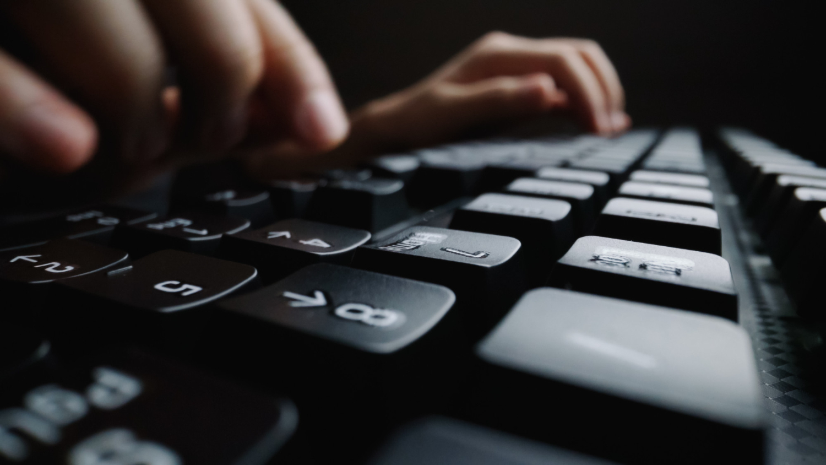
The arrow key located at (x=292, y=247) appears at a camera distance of 2 inches.
